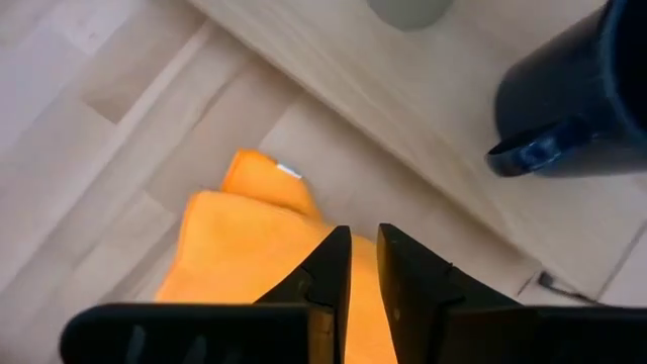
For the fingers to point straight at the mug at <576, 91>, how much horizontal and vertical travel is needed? 0.107 meters right, 0.045 meters up.
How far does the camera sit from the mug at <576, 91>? Approximately 0.152 meters.
